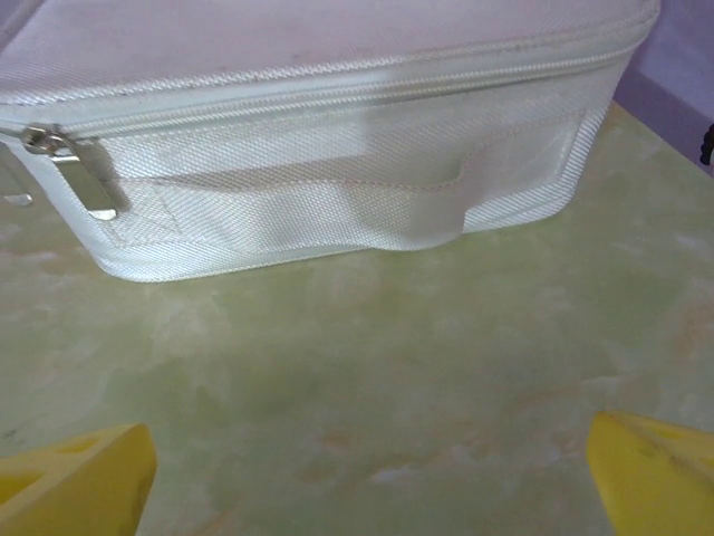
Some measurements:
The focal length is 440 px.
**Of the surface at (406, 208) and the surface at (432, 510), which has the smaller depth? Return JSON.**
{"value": "surface at (432, 510)"}

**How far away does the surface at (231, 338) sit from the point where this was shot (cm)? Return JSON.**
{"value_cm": 18.2}

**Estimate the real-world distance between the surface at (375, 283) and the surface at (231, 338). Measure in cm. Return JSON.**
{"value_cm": 6.7}

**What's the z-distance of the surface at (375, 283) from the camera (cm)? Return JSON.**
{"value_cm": 19.8}

